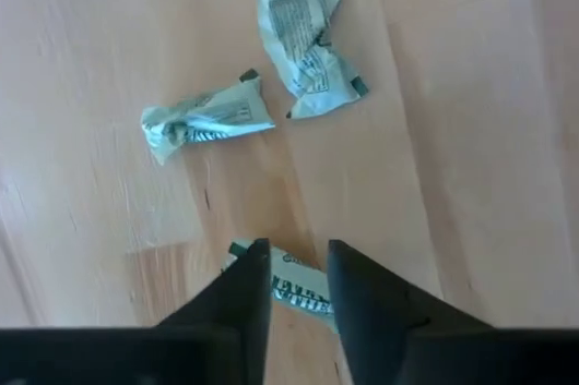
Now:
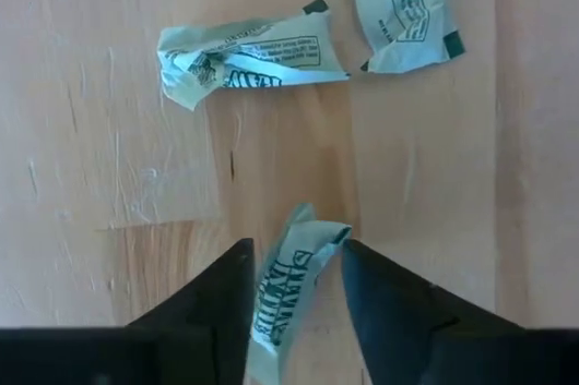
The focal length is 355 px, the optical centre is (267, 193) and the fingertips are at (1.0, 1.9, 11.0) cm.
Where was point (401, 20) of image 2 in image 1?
[310, 77]
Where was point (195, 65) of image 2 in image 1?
[164, 132]
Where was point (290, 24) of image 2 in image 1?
[228, 92]
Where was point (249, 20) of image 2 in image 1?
[199, 94]
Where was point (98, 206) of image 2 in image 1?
[118, 237]
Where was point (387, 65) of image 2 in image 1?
[305, 112]
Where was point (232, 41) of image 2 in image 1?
[187, 112]
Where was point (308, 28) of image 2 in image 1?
[242, 93]
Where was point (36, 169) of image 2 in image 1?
[74, 213]
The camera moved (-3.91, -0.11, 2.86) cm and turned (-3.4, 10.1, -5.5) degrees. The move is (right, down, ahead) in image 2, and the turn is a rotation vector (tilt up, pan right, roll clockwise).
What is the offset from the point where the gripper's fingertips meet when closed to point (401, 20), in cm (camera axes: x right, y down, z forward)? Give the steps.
In image 1: (310, 77)
Lens distortion: small
Without the rotation = (310, 77) rotated by (3.4, -10.1, 5.5) degrees = (260, 56)
Disparity in x = 260 - 401 = -141 px
Pixels from centre = 260 - 267 = -7 px
Depth = (focal length * move right - pixels from centre * move ahead) / disparity = (355 * (-3.91) - (-7) * 2.86) / (-141) = (-1388.05 - (-20.02)) / (-141) = -1368.03 / (-141) = 9.7 cm
Right of the camera = (x - centre x) * depth / focal length = (401 - 267) * 9.7 / 355 = 3.7 cm
Down from the camera = (y - centre y) * depth / focal length = (20 - 193) * 9.7 / 355 = -4.7 cm
From the fingertips = (right, down, depth) - fingertips = (3.7, -4.7, 9.7) - (1.0, 1.9, 11.0) = (2.7, -6.6, -1.3) cm
Between the fingers? no
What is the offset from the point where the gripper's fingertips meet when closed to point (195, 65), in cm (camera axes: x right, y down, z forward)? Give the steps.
In image 1: (164, 132)
Lens distortion: small
Without the rotation = (164, 132) rotated by (3.4, -10.1, 5.5) degrees = (98, 91)
Disparity in x = 98 - 195 = -97 px
Pixels from centre = 98 - 267 = -169 px
Depth = (focal length * move right - pixels from centre * move ahead) / disparity = (355 * (-3.91) - (-169) * 2.86) / (-97) = (-1388.05 - (-483.34)) / (-97) = -904.71 / (-97) = 9.3 cm
Right of the camera = (x - centre x) * depth / focal length = (195 - 267) * 9.3 / 355 = -1.9 cm
Down from the camera = (y - centre y) * depth / focal length = (65 - 193) * 9.3 / 355 = -3.4 cm
From the fingertips = (right, down, depth) - fingertips = (-1.9, -3.4, 9.3) - (1.0, 1.9, 11.0) = (-2.9, -5.3, -1.7) cm
Between the fingers? no
